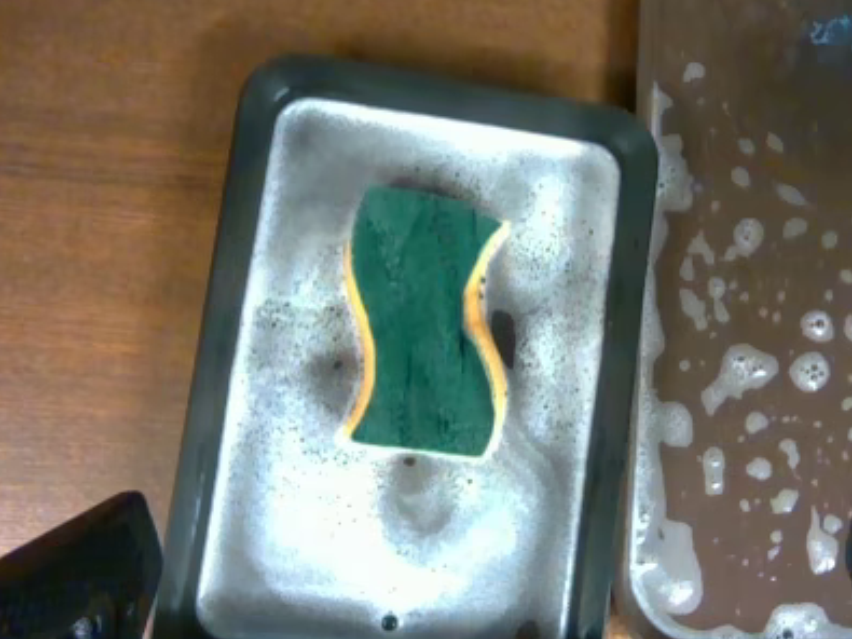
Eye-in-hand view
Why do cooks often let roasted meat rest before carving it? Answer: Resting helps the meat hold on to its juices when it's cut.
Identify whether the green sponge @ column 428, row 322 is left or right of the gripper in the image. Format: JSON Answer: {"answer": "left"}
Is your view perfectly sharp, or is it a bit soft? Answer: It's a bit soft and grainy, with some bright glare.
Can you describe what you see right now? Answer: I see a green and yellow sponge in a dark-rimmed tray covered with suds, next to a brown surface spotted with foam, with wood-look brown surface on the left.
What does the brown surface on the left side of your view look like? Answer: It has a streaky, wood-like grain.
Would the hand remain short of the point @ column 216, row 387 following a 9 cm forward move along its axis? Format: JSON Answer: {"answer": true}
